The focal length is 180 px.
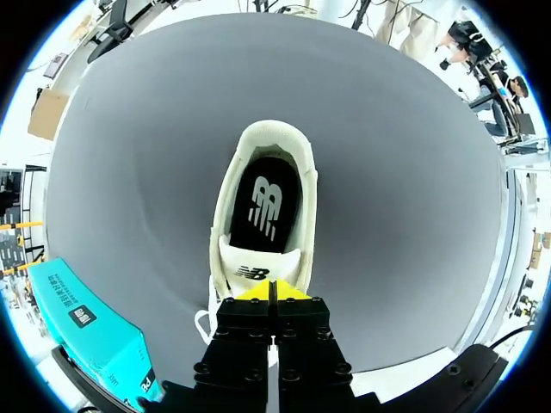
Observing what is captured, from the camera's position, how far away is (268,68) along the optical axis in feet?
0.686

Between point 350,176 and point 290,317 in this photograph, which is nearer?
point 290,317

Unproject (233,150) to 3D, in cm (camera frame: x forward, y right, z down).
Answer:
(21.4, -5.0, -7.6)

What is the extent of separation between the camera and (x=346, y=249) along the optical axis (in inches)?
8.42

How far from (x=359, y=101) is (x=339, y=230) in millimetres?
187

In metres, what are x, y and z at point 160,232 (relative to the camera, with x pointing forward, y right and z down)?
(0.218, -0.158, 0.030)

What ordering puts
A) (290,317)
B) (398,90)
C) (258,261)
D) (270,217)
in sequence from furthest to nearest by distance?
(398,90) → (270,217) → (258,261) → (290,317)

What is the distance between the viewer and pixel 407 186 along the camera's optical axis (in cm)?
21.0

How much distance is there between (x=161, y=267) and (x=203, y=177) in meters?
0.144

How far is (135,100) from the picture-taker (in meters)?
0.215

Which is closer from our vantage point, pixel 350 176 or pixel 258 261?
pixel 258 261

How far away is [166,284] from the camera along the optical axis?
0.219 metres

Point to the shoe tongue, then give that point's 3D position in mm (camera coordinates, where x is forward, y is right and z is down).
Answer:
(255, 269), at (119, -13, 40)

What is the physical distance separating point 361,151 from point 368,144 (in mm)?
17

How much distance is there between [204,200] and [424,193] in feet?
1.057

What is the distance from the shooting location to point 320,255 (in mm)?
215

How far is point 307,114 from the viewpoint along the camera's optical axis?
0.691 feet

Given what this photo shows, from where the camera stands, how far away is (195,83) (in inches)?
8.34

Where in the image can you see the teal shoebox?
(86, 328)
